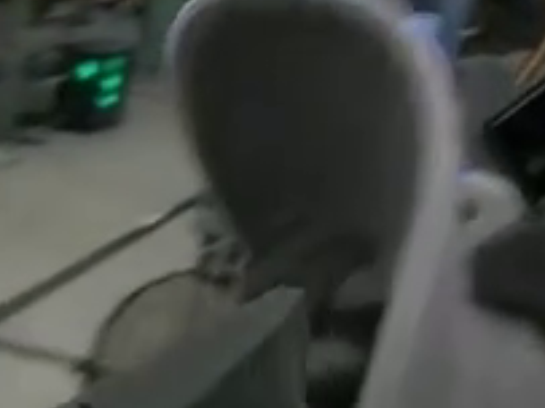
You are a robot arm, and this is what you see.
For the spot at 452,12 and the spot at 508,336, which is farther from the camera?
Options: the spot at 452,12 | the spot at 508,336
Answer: the spot at 452,12
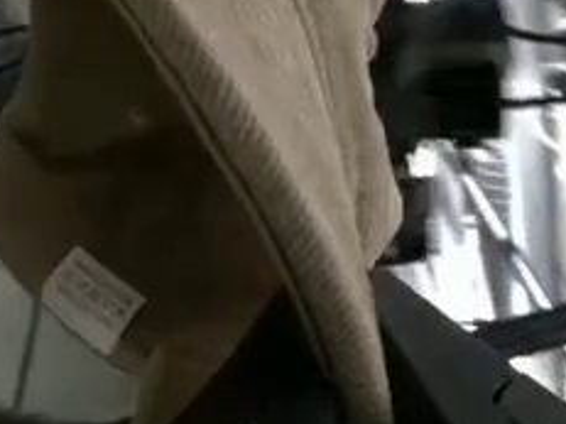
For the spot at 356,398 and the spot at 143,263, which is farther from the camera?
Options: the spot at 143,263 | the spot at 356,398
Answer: the spot at 143,263
